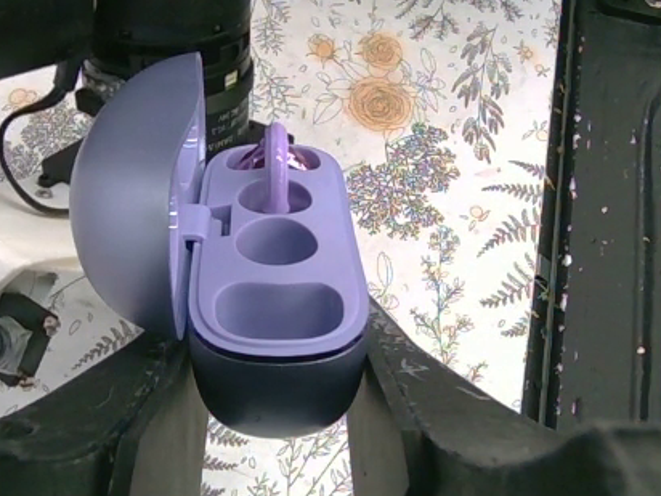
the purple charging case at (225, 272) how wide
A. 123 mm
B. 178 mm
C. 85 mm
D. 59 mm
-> D
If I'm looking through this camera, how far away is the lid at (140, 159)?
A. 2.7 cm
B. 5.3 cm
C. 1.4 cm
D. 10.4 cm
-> D
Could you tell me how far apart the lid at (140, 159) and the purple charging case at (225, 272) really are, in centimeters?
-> 2.1 cm
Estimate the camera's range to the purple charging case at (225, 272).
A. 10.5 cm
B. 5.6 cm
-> A
